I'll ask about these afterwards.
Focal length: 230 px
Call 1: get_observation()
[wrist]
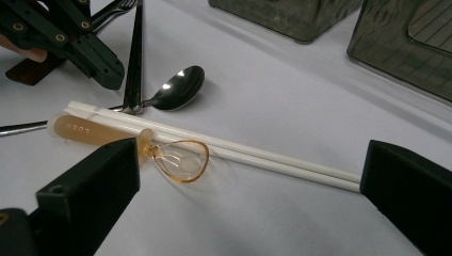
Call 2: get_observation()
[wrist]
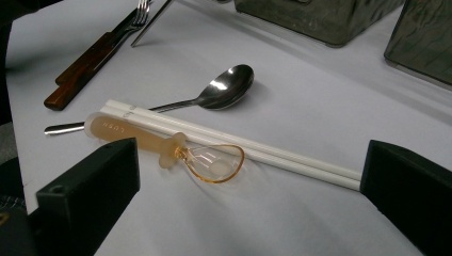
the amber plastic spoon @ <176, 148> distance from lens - 155 mm
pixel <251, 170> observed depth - 145 mm
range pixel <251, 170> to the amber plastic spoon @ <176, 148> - 51 mm
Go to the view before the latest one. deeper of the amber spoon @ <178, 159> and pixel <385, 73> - Pixel <385, 73>
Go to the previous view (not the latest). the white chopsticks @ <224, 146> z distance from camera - 152 mm
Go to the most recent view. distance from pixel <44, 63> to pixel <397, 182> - 372 mm
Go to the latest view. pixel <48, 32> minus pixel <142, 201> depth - 211 mm
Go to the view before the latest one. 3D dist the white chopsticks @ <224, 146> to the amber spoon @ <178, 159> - 31 mm
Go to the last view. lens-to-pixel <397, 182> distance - 73 mm
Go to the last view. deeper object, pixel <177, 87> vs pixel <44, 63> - Pixel <44, 63>
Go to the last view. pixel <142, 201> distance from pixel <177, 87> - 107 mm
